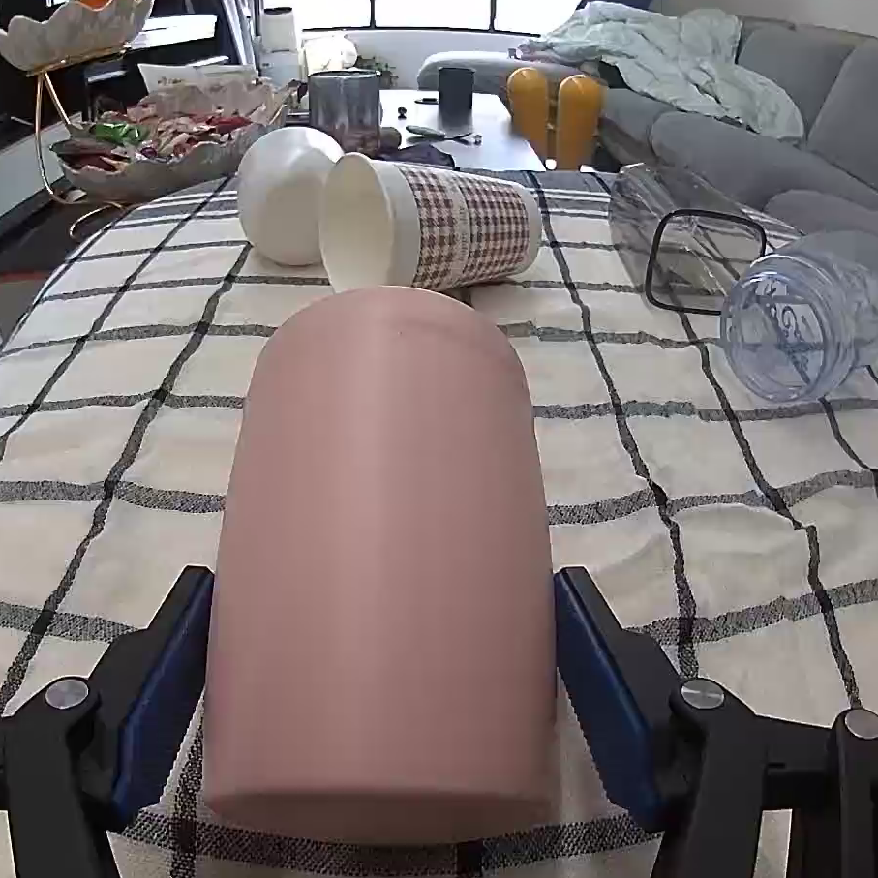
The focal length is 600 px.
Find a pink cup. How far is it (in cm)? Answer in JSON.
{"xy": [381, 573], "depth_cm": 8.9}
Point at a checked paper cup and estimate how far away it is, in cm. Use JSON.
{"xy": [439, 228], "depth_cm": 24.4}
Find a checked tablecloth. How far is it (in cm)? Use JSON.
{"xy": [777, 544], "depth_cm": 16.3}
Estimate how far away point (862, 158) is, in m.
1.17
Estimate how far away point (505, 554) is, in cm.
9.8
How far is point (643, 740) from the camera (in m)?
0.07
